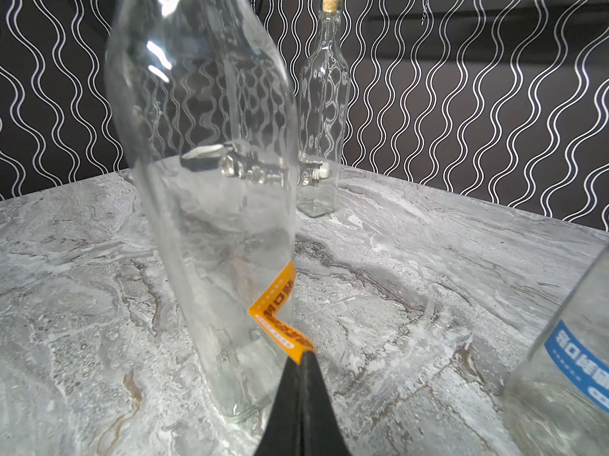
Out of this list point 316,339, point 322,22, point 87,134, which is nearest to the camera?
point 316,339

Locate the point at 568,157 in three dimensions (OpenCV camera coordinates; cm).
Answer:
(45.2, -11.3, 43.9)

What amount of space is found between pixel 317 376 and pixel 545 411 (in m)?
0.162

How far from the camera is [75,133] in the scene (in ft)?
1.609

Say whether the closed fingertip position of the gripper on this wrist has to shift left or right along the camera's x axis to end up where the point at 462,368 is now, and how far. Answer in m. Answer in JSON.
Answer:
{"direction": "right", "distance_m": 0.129}

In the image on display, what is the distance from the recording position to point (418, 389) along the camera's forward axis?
19.6cm

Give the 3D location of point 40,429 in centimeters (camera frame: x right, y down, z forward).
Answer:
(-16.5, 11.8, 16.0)

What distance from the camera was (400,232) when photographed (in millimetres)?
378

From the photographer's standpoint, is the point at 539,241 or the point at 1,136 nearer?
the point at 539,241

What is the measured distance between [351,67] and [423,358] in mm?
566

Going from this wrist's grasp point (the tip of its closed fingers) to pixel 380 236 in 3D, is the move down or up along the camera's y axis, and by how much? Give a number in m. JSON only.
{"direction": "up", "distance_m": 0.038}

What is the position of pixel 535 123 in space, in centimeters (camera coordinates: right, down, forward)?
(40.3, -17.1, 44.6)

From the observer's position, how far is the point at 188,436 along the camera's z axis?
6.42 inches

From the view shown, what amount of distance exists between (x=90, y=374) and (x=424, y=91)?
62.9 centimetres

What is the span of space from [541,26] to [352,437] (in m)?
0.594

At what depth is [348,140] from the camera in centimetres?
63.4

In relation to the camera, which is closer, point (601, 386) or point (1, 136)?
point (601, 386)

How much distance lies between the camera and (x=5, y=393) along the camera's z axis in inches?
6.91

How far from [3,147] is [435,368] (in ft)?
2.248

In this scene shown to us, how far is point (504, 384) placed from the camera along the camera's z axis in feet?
0.666

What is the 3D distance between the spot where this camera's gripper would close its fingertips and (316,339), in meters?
0.136

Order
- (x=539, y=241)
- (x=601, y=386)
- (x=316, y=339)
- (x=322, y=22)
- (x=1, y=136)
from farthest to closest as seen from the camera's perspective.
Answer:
(x=1, y=136), (x=539, y=241), (x=322, y=22), (x=316, y=339), (x=601, y=386)

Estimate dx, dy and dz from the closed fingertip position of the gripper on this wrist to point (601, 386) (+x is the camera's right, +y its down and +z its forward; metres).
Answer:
(0.140, 0.021, 0.027)

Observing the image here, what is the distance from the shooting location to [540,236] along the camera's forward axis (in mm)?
393

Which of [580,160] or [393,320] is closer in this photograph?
[393,320]

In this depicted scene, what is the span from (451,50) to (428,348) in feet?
1.644

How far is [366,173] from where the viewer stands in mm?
579
